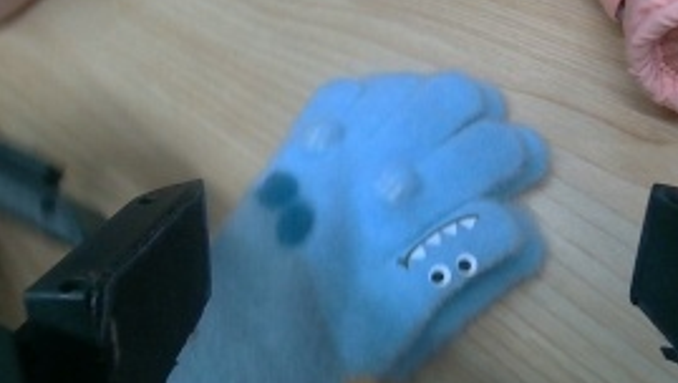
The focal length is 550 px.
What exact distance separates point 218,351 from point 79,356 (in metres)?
0.085

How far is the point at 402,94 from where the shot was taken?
18.2 centimetres

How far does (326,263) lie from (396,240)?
2.1 centimetres

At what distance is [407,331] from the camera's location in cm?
14.6

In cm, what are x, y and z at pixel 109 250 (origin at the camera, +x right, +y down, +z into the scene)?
(-3.0, 0.8, 7.4)

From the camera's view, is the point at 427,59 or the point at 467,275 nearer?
the point at 467,275

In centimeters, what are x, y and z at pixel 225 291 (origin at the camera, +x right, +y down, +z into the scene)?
(-3.1, 2.8, 15.4)

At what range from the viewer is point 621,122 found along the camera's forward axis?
0.166 m

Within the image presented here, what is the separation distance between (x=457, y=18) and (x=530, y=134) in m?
0.066

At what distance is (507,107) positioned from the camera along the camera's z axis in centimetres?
18.1

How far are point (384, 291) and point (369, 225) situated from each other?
0.064 ft

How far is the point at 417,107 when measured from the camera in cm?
17.8

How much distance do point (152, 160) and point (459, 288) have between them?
13.2 cm

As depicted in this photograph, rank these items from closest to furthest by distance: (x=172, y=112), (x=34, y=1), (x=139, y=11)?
(x=172, y=112)
(x=139, y=11)
(x=34, y=1)

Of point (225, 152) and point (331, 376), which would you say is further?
point (225, 152)

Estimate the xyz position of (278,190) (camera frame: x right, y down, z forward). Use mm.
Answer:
(-18, 0, 163)

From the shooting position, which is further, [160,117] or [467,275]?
[160,117]

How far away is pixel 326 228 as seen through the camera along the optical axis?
0.156 m

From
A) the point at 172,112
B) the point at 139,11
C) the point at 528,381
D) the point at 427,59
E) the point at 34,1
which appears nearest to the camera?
the point at 528,381

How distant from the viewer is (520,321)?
0.480 feet

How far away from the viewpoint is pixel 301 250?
153 millimetres

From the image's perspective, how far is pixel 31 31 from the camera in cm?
28.7
